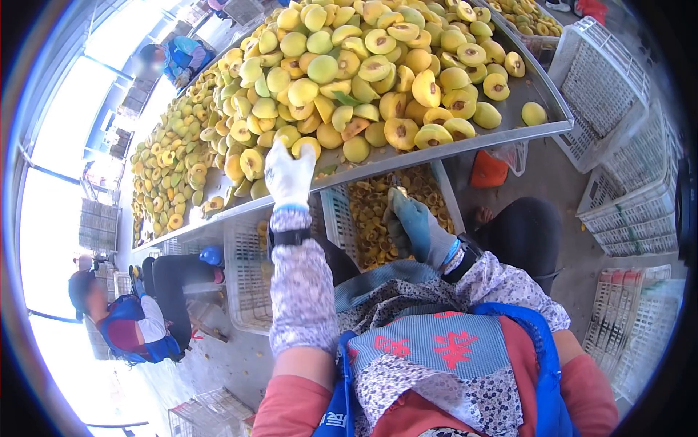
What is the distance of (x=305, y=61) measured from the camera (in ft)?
1.29

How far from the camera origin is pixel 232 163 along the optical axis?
1.666 feet

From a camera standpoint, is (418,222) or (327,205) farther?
(327,205)

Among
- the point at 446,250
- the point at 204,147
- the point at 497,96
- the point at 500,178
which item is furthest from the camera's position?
the point at 204,147

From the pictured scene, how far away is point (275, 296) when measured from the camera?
30.3 cm

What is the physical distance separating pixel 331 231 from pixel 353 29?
501 mm

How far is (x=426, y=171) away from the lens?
639 mm

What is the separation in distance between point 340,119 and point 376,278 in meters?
0.33

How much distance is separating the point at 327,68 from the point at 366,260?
526 mm

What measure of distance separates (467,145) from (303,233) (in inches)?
12.42

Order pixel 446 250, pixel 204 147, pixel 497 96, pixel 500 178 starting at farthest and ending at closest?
pixel 204 147
pixel 500 178
pixel 497 96
pixel 446 250

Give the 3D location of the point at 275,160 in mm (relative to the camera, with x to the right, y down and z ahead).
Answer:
(-136, -87, 371)

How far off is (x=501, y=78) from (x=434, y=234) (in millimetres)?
363

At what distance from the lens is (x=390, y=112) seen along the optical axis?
40.9 cm

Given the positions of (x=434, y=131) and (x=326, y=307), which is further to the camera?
(x=434, y=131)

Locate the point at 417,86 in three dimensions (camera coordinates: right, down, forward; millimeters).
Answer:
(119, -224, 351)

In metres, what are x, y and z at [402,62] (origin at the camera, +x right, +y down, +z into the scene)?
(0.107, -0.315, 0.394)

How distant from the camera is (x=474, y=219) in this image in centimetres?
66.6

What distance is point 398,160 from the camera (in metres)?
0.38

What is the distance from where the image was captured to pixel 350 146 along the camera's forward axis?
459 mm

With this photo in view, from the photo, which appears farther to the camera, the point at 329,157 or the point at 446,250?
the point at 329,157

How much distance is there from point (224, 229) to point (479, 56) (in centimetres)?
96.3

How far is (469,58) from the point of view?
0.34 metres
